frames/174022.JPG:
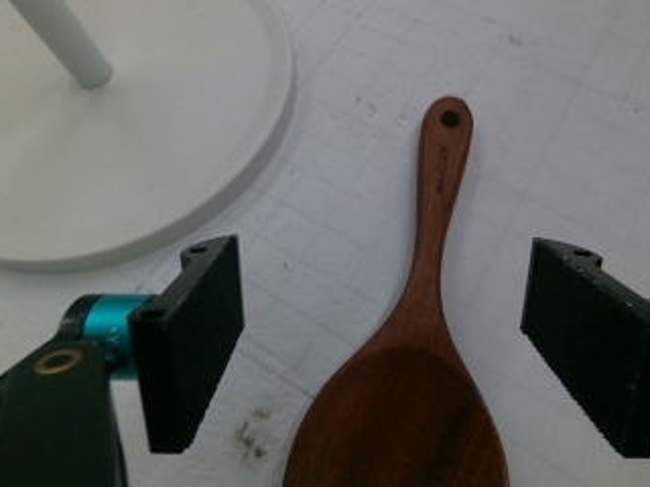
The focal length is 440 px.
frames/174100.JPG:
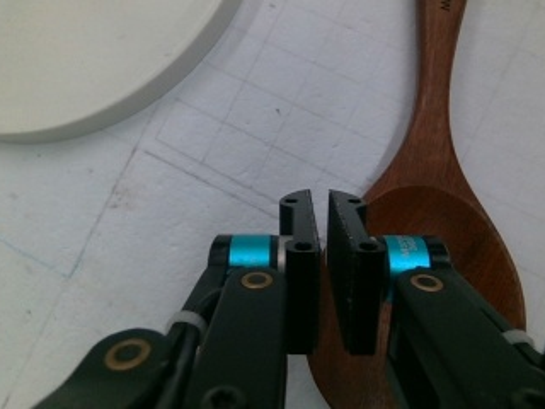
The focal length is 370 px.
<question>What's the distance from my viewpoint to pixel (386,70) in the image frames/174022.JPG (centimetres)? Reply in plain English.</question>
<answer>The depth is 23.5 centimeters.</answer>
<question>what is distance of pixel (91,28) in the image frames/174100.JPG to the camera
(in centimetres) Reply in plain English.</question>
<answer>I'd say 15.7 centimeters.</answer>
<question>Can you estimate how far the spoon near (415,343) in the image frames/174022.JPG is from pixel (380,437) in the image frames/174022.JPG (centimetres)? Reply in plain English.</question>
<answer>Close to 3.5 centimeters.</answer>
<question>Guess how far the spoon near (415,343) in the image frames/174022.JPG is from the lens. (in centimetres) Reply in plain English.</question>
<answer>16.4 centimeters, roughly.</answer>
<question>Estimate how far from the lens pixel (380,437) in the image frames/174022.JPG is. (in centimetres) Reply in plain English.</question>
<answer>It's roughly 15.1 centimeters from the lens.</answer>
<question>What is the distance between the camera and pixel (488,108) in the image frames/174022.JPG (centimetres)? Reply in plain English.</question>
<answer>Its depth is about 22.0 centimeters.</answer>
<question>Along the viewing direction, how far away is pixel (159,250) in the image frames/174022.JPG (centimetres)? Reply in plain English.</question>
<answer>Roughly 19.9 centimeters from the viewpoint.</answer>
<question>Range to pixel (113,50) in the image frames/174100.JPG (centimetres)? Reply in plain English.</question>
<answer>15.5 centimeters from the camera.</answer>
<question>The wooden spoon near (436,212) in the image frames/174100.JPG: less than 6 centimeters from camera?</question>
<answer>no</answer>
